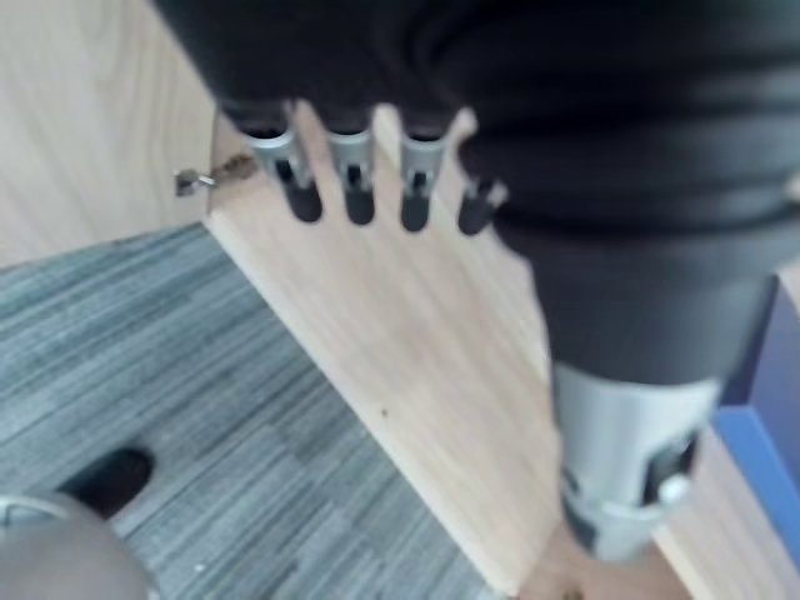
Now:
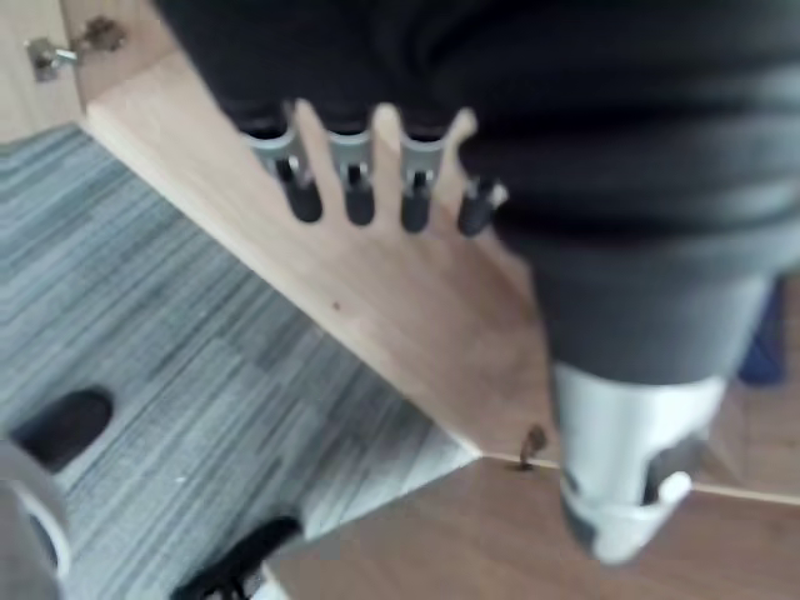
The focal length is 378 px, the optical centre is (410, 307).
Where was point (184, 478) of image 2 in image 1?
[203, 566]
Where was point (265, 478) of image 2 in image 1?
[278, 581]
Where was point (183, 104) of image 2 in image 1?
[290, 214]
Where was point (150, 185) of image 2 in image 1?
[246, 276]
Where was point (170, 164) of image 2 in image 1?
[267, 265]
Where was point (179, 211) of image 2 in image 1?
[264, 302]
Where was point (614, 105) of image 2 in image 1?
on the gripper
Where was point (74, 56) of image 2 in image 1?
[212, 182]
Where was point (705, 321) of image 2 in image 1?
on the gripper
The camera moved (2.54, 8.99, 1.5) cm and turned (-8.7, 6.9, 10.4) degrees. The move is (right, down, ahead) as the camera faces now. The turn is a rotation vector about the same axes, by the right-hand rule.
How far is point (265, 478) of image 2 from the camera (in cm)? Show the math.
Match in image 1: (278, 581)
Lens distortion: small
Without the rotation = (278, 581) rotated by (8.7, -6.9, -10.4) degrees = (285, 532)
Parallax in y = 532 - 478 = 54 px
Pixels from centre = 532 - 307 = 225 px
Depth = (focal length · move down - pixels from centre · move ahead) / parallax = (378 · 8.99 - 225 · 1.5) / 54 = (3398.22 - 337.5) / 54 = 3060.72 / 54 = 56.7 cm
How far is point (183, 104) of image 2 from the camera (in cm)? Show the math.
Match in image 1: (290, 214)
Lens distortion: small
Without the rotation = (290, 214) rotated by (8.7, -6.9, -10.4) degrees = (208, 174)
Parallax in y = 174 - 104 = 70 px
Pixels from centre = 174 - 307 = -133 px
Depth = (focal length · move down - pixels from centre · move ahead) / parallax = (378 · 8.99 - (-133) · 1.5) / 70 = (3398.22 - (-199.5)) / 70 = 3597.72 / 70 = 51.4 cm
